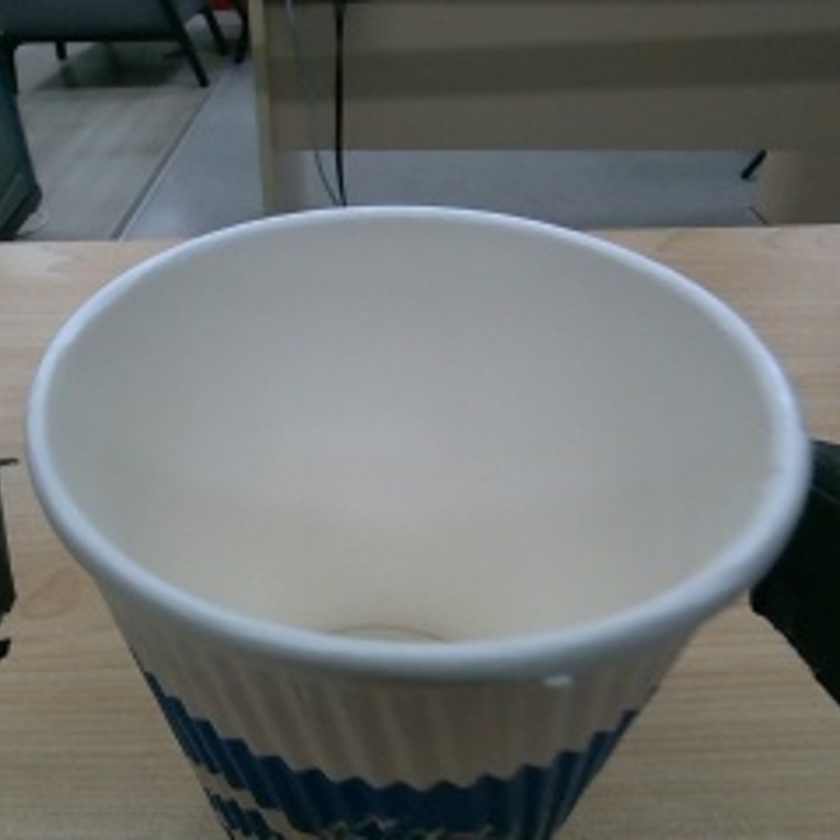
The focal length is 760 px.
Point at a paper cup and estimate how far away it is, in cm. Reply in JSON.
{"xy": [414, 526], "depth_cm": 13.2}
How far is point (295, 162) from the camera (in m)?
1.42
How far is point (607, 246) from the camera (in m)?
0.10
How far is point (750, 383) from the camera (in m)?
0.07
